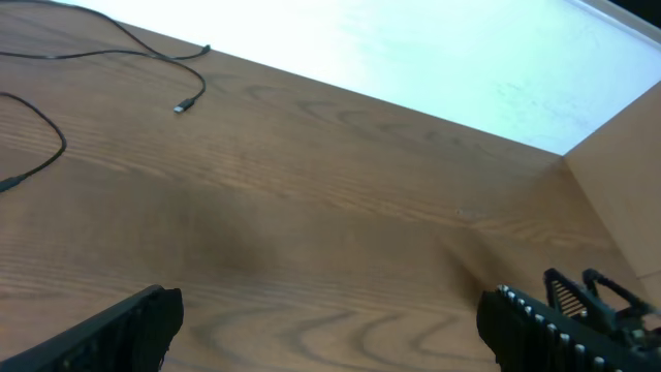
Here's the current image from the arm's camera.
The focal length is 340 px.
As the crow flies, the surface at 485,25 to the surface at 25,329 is 89 cm.
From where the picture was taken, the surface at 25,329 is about 34 cm away.
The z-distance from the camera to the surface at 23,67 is 52 cm.
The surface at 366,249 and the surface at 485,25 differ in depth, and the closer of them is the surface at 366,249.
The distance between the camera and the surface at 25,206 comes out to 41 cm.
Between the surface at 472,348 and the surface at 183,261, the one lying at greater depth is the surface at 472,348.
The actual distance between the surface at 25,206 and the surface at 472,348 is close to 66 cm.
